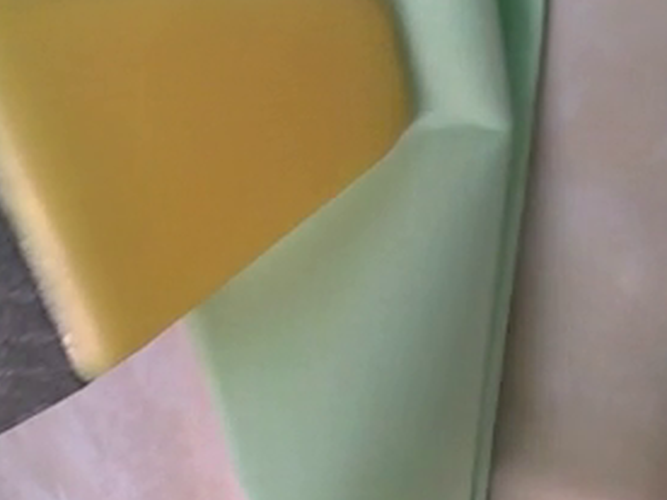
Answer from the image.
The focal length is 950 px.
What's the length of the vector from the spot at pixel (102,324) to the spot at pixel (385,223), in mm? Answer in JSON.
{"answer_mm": 35}
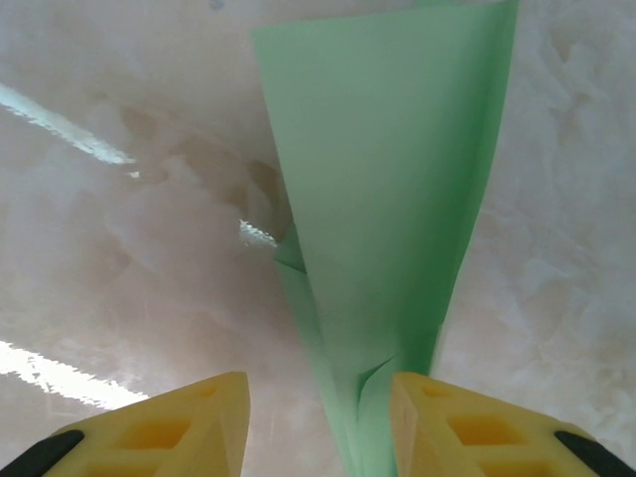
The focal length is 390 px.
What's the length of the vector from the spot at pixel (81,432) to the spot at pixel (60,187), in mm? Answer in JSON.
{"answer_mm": 65}
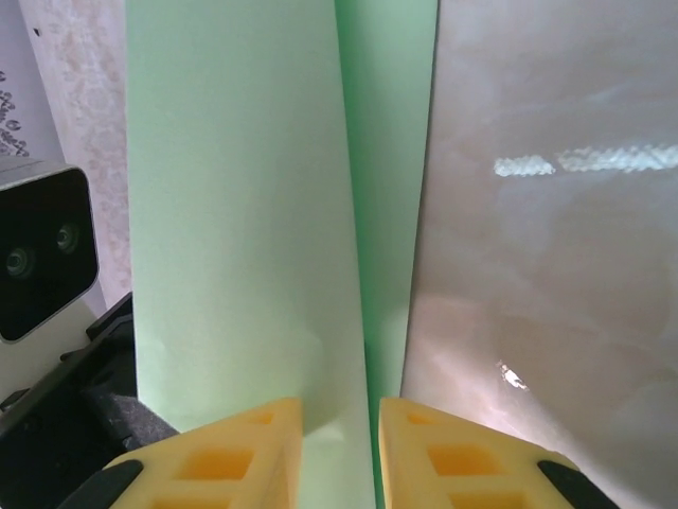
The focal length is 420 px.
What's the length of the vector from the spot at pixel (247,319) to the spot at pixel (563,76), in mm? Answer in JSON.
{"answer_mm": 76}
